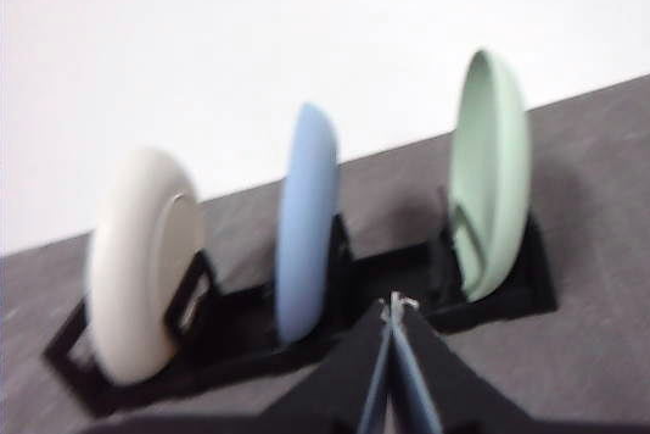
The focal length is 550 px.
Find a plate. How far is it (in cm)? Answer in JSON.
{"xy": [143, 261], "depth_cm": 39.3}
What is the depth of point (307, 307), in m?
0.39
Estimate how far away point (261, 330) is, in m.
0.50
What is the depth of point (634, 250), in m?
0.46
